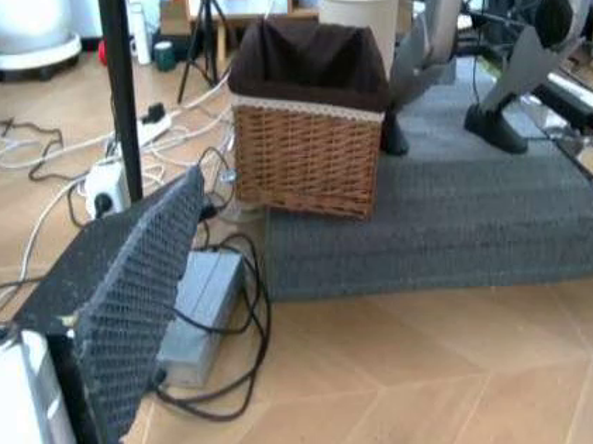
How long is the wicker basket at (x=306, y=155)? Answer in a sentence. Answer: In the real world, the longest dimension of the wicker basket at (x=306, y=155) is about 28.8 centimeters.
